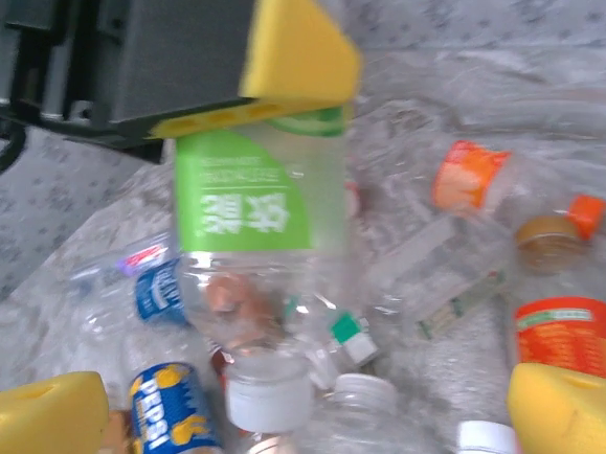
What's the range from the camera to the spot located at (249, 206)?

0.126 m

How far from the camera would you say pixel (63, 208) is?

0.707 m

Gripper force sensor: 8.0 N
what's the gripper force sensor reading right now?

The gripper force sensor reads 8.0 N.

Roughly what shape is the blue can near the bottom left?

a cylinder

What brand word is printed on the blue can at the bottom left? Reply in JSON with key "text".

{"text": "PEPSI"}

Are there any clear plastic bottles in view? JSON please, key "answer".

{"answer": "yes"}

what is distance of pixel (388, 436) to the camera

0.267 m

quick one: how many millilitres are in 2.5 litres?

There are 2500 millilitres in 2.5 litres.

